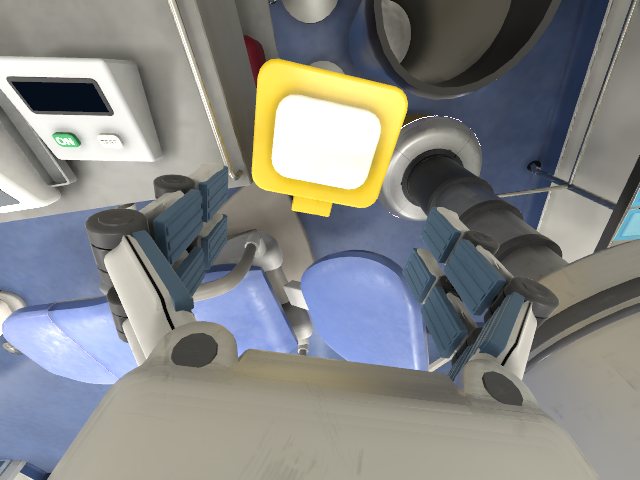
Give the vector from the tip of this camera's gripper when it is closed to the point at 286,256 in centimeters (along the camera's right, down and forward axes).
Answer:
(-19.0, 9.8, 133.0)

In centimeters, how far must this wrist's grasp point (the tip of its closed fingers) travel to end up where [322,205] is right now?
19.2

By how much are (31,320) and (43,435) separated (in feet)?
9.731

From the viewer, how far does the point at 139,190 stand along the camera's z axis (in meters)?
0.377

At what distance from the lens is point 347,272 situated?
29.13 inches

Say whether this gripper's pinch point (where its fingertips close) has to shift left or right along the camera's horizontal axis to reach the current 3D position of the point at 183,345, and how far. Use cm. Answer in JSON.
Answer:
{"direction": "left", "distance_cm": 2.8}

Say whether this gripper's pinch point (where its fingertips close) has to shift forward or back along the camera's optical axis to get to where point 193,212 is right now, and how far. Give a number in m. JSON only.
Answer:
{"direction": "back", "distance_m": 0.045}

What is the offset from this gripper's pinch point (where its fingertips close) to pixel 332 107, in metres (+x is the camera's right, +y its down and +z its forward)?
(0.009, -0.125, 0.114)

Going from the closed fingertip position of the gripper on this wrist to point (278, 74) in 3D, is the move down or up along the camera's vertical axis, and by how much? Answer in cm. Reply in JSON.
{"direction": "up", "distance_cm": 15.5}

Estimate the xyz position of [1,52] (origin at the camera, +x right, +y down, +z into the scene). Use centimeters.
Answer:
(-35.1, -20.7, 29.2)

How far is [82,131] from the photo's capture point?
0.298 meters

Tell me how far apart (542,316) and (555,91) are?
1474mm

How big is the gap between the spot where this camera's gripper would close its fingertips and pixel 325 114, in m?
0.168

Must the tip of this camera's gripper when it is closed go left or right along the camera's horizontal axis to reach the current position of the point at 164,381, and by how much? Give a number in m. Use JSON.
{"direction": "left", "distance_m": 0.027}

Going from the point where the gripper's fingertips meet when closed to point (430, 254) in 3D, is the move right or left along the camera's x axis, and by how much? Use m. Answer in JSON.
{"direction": "right", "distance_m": 0.062}

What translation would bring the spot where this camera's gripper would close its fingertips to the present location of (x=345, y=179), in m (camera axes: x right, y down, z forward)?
(0.026, -0.063, 0.153)

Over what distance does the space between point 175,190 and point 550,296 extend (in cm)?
13.9

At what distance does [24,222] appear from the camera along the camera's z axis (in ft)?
4.661

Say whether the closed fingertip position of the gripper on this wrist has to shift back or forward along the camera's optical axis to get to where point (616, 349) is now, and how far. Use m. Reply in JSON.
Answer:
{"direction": "forward", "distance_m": 0.059}

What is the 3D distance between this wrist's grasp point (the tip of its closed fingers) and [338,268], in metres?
0.612
